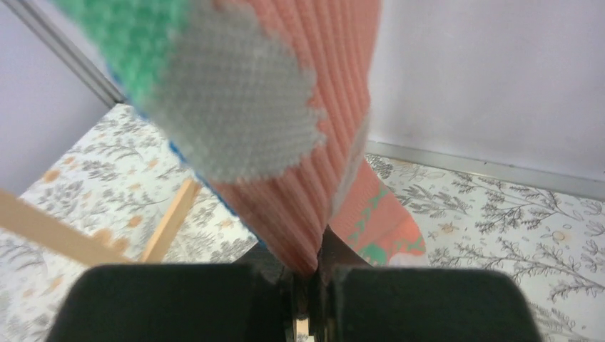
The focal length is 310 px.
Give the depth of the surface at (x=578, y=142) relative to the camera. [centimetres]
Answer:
29.9
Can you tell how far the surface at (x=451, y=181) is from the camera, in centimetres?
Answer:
34.6
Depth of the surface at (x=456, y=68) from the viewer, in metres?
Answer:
0.292
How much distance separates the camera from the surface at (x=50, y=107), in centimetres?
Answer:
58.3
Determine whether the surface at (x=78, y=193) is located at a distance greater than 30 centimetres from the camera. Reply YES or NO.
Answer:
YES
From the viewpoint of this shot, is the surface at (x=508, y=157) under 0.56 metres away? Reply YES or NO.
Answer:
YES
